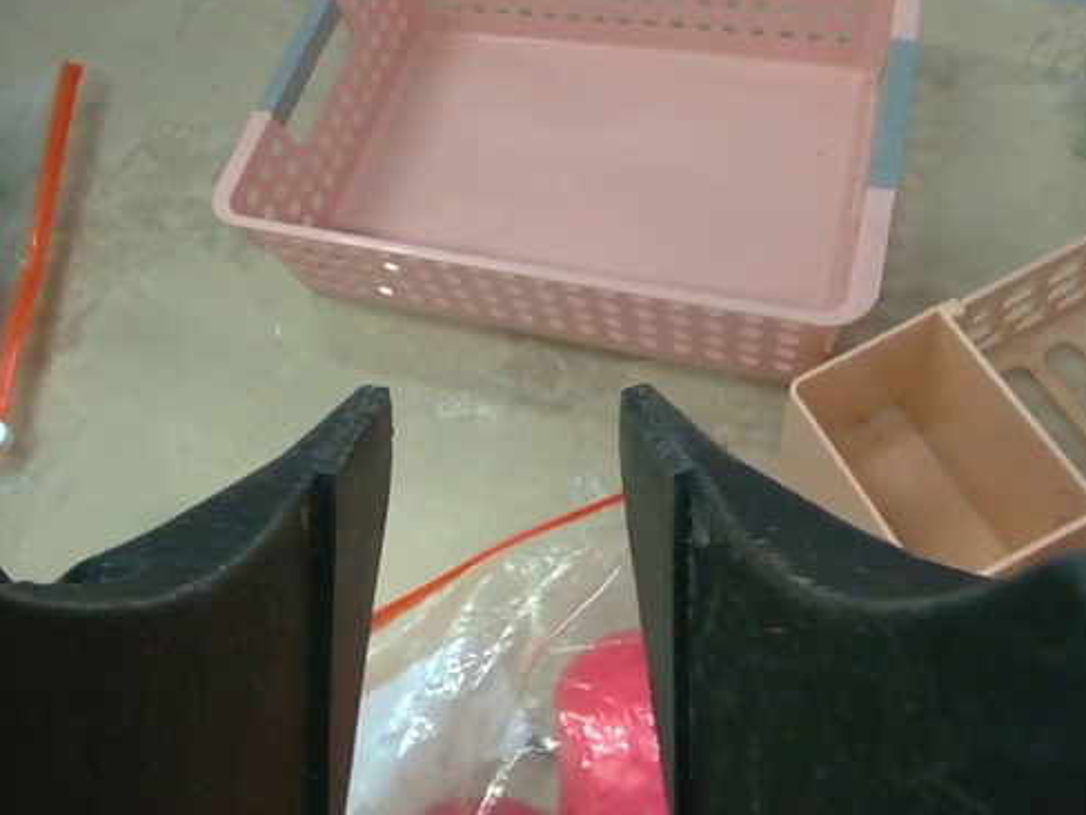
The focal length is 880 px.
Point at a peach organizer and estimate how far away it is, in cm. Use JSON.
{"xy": [597, 132], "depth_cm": 48.8}
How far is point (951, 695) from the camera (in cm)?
4.5
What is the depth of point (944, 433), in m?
0.350
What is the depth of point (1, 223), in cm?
51.5
